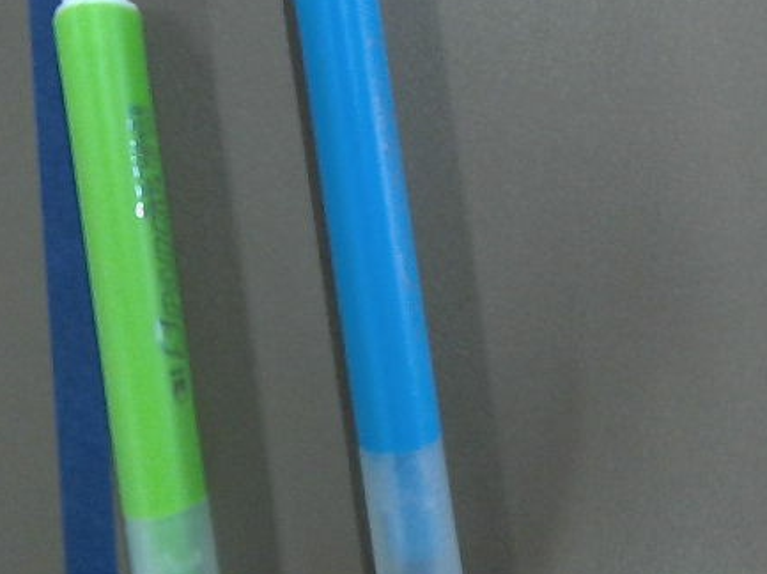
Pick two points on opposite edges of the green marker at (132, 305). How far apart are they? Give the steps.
Physical span ≈ 1.5 cm
Edges: (95, 311), (179, 299)
Span in pixels = √((179 - 95)² + (311 - 299)²) = 85 px
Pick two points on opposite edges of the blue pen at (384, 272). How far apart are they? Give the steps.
Physical span ≈ 1.5 cm
Edges: (336, 280), (416, 268)
Span in pixels = √((416 - 336)² + (280 - 268)²) = 81 px
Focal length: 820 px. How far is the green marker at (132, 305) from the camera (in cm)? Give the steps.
Distance from the camera = focal length × physical span / span in pixels = 820 × 1.5 / 85 = 14.5 cm
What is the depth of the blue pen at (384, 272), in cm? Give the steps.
Distance from the camera = focal length × physical span / span in pixels = 820 × 1.5 / 81 = 15.2 cm
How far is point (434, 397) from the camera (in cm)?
14.8
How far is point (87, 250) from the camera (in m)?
0.152
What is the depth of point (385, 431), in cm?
14.3
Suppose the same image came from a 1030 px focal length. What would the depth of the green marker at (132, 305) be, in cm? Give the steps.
Distance from the camera = focal length × physical span / span in pixels = 1030 × 1.5 / 85 = 18.2 cm
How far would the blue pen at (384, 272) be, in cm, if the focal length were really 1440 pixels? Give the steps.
Distance from the camera = focal length × physical span / span in pixels = 1440 × 1.5 / 81 = 26.7 cm
